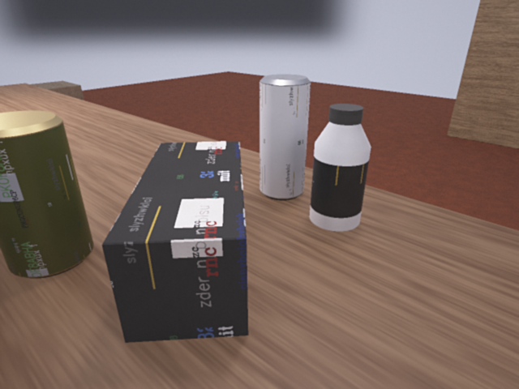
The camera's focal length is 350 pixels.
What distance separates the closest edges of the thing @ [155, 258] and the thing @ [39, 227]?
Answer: 2.1 in
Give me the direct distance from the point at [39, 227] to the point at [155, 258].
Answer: 4.9 in
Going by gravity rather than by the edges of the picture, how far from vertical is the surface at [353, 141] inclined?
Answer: 30°
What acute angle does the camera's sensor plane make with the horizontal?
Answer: 64°
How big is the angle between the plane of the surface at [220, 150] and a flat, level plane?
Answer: 0°
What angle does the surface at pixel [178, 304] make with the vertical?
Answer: 0°
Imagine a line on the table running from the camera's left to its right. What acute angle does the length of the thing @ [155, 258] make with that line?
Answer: 86°
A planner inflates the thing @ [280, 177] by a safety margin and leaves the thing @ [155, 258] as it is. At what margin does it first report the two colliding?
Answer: 1.4 in
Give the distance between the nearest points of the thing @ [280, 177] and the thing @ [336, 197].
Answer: 1.1 in
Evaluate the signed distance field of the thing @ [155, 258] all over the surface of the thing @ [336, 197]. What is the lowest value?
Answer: 2.8 in
